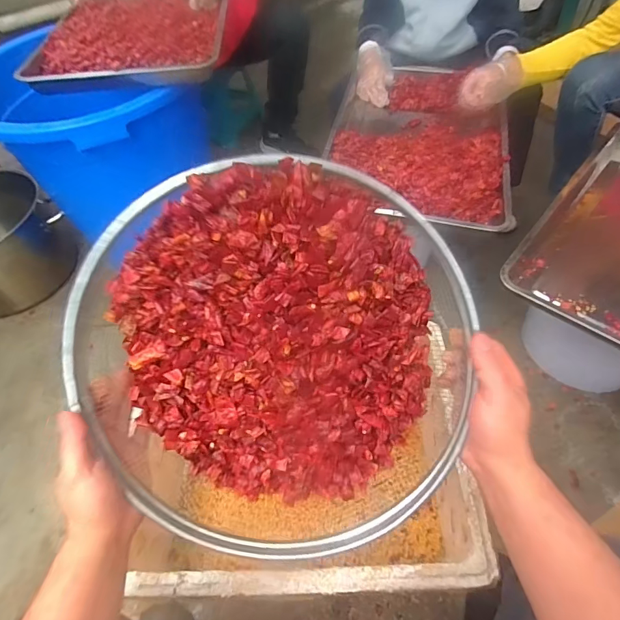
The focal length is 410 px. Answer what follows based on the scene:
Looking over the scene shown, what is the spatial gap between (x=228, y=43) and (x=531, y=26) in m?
1.347

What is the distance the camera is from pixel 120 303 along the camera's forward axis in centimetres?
38.1

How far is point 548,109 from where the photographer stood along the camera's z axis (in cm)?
109.9

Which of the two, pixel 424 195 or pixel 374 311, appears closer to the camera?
pixel 374 311

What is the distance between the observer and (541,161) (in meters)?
1.156

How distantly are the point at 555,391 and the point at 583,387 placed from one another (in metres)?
0.058

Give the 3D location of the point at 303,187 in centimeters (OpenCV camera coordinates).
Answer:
(-0.5, -10.6, 34.9)

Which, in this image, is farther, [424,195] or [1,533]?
[1,533]

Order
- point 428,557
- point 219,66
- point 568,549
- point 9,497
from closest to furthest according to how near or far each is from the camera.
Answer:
1. point 568,549
2. point 428,557
3. point 9,497
4. point 219,66

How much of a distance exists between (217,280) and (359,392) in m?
0.182

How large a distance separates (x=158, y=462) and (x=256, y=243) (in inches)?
27.03

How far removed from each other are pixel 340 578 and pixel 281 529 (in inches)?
9.08

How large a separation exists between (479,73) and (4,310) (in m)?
1.500

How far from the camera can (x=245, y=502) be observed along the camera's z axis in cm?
82.7

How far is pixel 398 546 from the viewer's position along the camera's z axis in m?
0.743

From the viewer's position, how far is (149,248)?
36.7 centimetres

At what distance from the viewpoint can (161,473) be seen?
86.1cm

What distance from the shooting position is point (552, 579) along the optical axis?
31.7cm

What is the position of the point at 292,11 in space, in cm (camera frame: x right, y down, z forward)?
(-5.6, -92.8, 125.9)

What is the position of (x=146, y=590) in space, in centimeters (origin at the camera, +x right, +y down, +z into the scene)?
(-23.6, 40.4, 58.4)

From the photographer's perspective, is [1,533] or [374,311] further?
[1,533]

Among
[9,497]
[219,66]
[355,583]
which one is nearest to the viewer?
[355,583]

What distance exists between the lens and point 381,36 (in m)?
1.155
